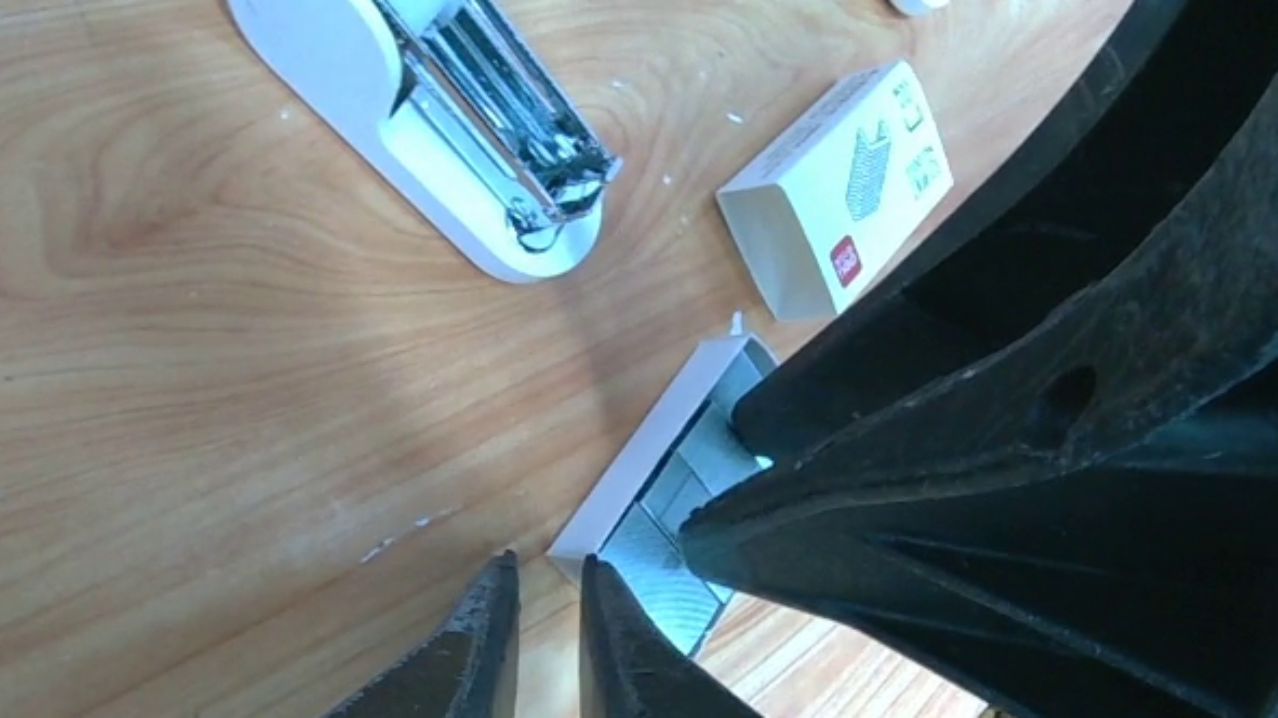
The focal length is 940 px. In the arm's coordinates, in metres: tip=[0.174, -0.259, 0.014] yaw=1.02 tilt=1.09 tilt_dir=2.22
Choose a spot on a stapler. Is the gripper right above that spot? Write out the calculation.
Stapler: at (370, 20)
Where the gripper would land: (520, 579)
Error right in the picture: about -0.042 m
Error up in the picture: about 0.069 m
Picture right, in the arm's axes = (cos(yaw), sin(yaw)) = (cos(1.02), sin(1.02)) = (0.523, 0.852)
Picture up, in the arm's axes = (-sin(yaw), cos(yaw)) = (-0.852, 0.523)
Move = error right * picture right + error up * picture up = -0.042 * (0.523, 0.852) + 0.069 * (-0.852, 0.523) = (-0.081, 0.000) m
Goal = tip + move = (0.174, -0.259) + (-0.081, 0.000) = (0.093, -0.259) m
Distance to move = sqrt((-0.081)^2 + 0.000^2) = 0.081 m
Lined up (within 0.02 m)? 0.081 >= 0.02, so no
